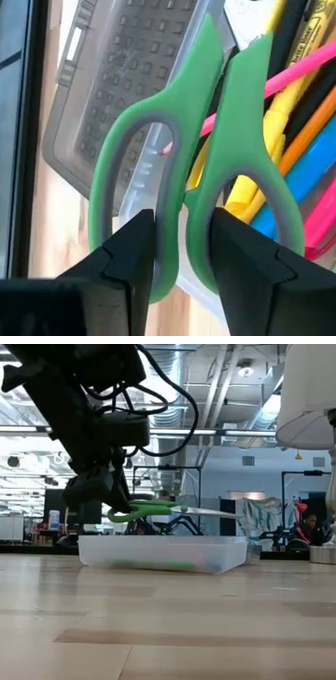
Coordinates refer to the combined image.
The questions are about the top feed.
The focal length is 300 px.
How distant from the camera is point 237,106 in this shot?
0.100 m

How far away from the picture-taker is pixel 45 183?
0.337m

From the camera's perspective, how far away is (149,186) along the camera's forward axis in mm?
199

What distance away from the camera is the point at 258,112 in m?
0.101

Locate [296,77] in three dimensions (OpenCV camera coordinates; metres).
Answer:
(0.061, -0.044, 0.147)

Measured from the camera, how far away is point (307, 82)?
152 millimetres

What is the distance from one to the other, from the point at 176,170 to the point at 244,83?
0.036 m

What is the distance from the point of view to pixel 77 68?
275 mm

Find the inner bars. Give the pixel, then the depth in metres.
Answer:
(168, 210), 0.101 metres

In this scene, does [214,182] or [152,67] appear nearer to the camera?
[214,182]

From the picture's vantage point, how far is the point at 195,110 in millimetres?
101

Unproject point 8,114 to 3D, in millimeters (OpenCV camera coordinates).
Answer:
(-1342, -450, 2472)

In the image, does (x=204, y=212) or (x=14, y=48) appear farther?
(x=14, y=48)

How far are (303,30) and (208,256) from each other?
4.97 inches

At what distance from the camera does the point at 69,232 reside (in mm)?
298

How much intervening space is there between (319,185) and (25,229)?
316 mm

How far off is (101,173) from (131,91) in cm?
15.7

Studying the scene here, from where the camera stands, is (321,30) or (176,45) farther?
(176,45)
